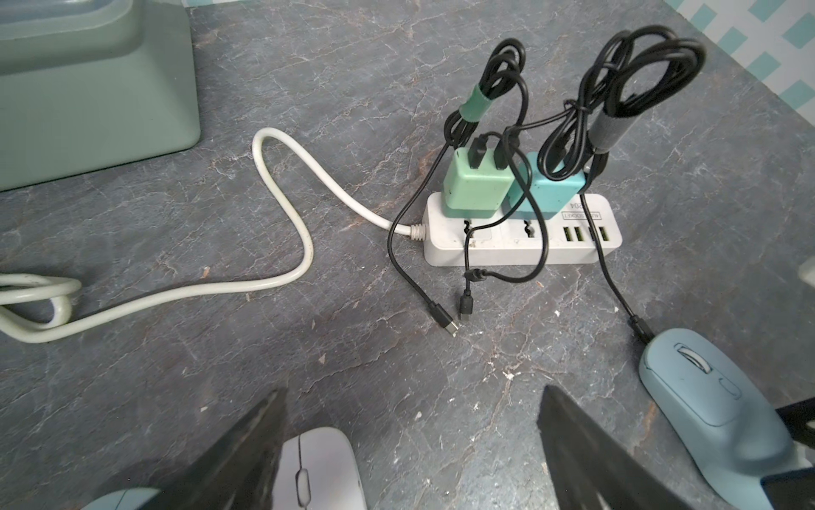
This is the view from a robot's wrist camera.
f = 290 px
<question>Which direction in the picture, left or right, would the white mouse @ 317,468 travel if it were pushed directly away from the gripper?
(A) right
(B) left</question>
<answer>(B) left</answer>
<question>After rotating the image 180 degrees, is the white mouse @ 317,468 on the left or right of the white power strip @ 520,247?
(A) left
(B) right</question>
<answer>(B) right</answer>
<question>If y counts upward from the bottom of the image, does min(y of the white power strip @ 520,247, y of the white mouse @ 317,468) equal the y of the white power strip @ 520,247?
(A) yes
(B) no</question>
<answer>(B) no</answer>
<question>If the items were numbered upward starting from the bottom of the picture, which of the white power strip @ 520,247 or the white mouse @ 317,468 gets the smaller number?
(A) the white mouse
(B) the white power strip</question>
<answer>(A) the white mouse</answer>
